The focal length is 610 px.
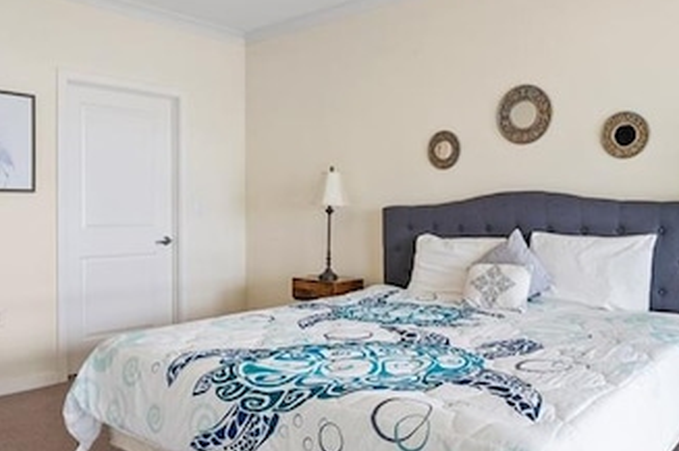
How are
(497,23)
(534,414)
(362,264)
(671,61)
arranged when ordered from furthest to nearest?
(362,264) → (497,23) → (671,61) → (534,414)

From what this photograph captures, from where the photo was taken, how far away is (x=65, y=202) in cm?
428

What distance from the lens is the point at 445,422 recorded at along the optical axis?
148cm

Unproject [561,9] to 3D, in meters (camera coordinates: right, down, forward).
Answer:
(1.27, -1.23, 3.44)

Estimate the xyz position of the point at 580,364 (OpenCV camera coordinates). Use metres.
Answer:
(0.79, 0.45, 1.97)

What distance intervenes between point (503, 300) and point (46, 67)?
331 centimetres

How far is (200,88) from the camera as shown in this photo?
502 centimetres

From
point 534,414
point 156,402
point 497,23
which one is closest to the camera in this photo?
point 534,414

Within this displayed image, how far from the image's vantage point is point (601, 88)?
3.31 m

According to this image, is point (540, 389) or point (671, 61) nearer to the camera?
point (540, 389)

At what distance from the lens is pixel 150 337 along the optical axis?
2.41 metres

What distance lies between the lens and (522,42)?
3.62 meters

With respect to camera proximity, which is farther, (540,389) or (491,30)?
(491,30)

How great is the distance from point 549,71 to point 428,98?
849 mm

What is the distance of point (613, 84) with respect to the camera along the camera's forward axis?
3.27 m

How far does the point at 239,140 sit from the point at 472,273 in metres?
2.80

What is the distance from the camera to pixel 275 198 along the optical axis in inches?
202

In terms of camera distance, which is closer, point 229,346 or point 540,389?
point 540,389

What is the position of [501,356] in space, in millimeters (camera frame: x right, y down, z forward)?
(561, 450, 2099)

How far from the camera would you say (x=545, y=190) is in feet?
11.6

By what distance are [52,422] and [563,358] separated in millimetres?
2776

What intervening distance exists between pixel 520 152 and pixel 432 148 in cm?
63

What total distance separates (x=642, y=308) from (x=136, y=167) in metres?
3.61
